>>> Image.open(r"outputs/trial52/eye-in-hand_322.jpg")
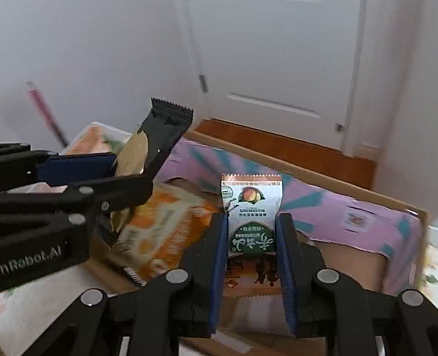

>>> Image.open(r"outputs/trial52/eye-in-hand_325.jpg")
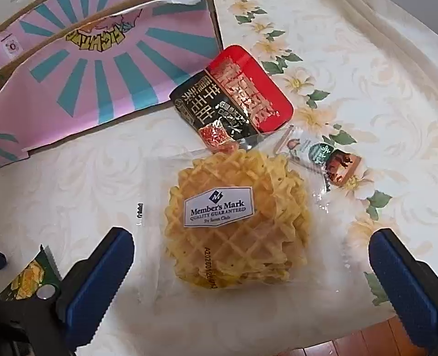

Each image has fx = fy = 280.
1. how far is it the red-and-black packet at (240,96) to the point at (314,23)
Approximately 148mm.
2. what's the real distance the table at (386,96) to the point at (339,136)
Approximately 61mm.
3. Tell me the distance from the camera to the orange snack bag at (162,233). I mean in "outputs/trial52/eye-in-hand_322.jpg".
Approximately 271mm.
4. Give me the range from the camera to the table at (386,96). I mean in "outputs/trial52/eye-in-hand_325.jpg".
Approximately 192mm.
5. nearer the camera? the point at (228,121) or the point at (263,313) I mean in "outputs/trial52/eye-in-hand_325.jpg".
The point at (263,313).
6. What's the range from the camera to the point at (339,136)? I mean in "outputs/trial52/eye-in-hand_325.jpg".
Approximately 186mm.
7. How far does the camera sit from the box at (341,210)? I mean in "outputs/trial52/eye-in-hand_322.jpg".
Approximately 234mm.
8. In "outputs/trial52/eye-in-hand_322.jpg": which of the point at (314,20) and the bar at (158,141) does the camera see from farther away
The point at (314,20).
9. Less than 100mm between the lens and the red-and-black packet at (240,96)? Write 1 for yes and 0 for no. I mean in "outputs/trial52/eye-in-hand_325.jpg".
0
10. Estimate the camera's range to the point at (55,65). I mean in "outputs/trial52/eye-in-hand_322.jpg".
Approximately 751mm.
